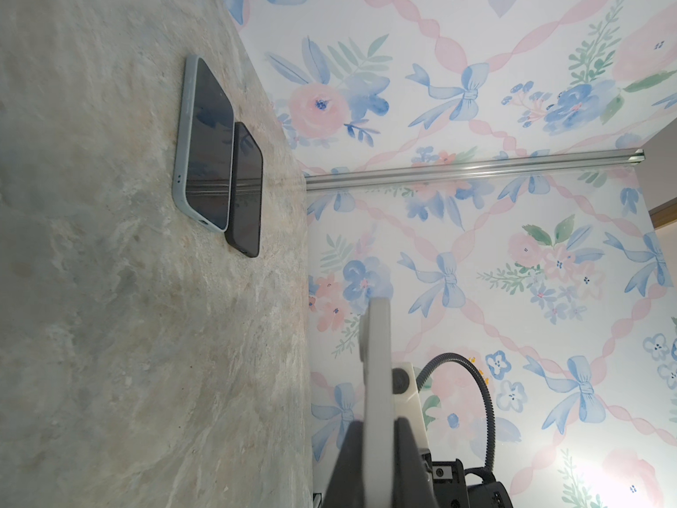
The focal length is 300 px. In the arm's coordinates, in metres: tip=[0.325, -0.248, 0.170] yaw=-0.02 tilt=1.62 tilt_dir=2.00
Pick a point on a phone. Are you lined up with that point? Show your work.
Phone: pixel (205, 131)
Spot straight below the gripper: left of the image
Gap right in the image ≈ -0.187 m, after correcting for the viewing angle (in raw pixels, the point is right of the landing spot)
Gap up in the image ≈ 0.193 m
Image right, in the arm's axes = (cos(yaw), sin(yaw)) = (cos(-0.02), sin(-0.02)) = (1.000, -0.020)
Image up, in the arm's axes = (-sin(yaw), cos(yaw)) = (0.020, 1.000)
Move = gap right · image right + gap up · image up = -0.187 · (1.000, -0.020) + 0.193 · (0.020, 1.000) = (-0.183, 0.197) m
New position = tip + move = (0.325, -0.248) + (-0.183, 0.197) = (0.142, -0.051) m
Distance to move = √((-0.183)² + 0.197²) = 0.269 m
Lined up (within 0.02 m)? 0.269 ≥ 0.02, so no
